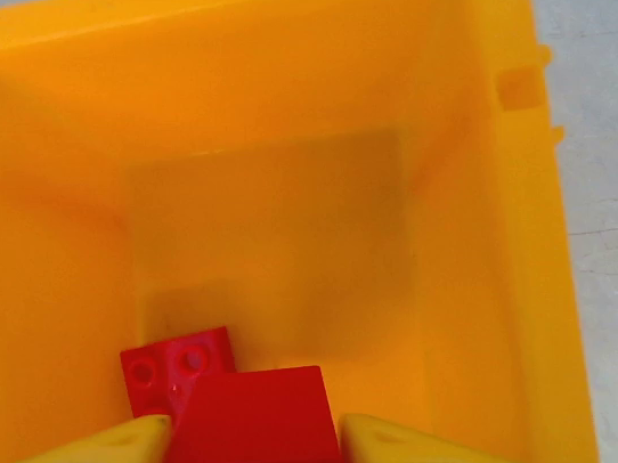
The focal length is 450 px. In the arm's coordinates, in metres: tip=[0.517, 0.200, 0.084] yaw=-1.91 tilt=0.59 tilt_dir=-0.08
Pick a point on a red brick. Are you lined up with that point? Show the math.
Red brick: at (253, 422)
Going straight down, the gripper lands at: (255, 438)
Error right in the picture ≈ 0.001 m
Error up in the picture ≈ 0.005 m
Picture right, in the arm's axes = (cos(yaw), sin(yaw)) = (cos(-1.91), sin(-1.91)) = (-0.333, -0.943)
Picture up, in the arm's axes = (-sin(yaw), cos(yaw)) = (0.943, -0.333)
Move = error right × picture right + error up × picture up = 0.001 × (-0.333, -0.943) + 0.005 × (0.943, -0.333) = (0.004, -0.003) m
New position = tip + move = (0.517, 0.200) + (0.004, -0.003) = (0.521, 0.197) m
Distance to move = √(0.004² + (-0.003)²) = 0.005 m
Lined up (within 0.02 m)? 0.005 < 0.02, so yes
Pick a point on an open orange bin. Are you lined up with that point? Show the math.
Open orange bin: at (37, 291)
Going straight down, the gripper lands at: (255, 438)
Error right in the picture ≈ -0.062 m
Error up in the picture ≈ 0.033 m
Picture right, in the arm's axes = (cos(yaw), sin(yaw)) = (cos(-1.91), sin(-1.91)) = (-0.333, -0.943)
Picture up, in the arm's axes = (-sin(yaw), cos(yaw)) = (0.943, -0.333)
Move = error right × picture right + error up × picture up = -0.062 × (-0.333, -0.943) + 0.033 × (0.943, -0.333) = (0.052, 0.047) m
New position = tip + move = (0.517, 0.200) + (0.052, 0.047) = (0.569, 0.247) m
Distance to move = √(0.052² + 0.047²) = 0.070 m
Lined up (within 0.02 m)? 0.070 ≥ 0.02, so no
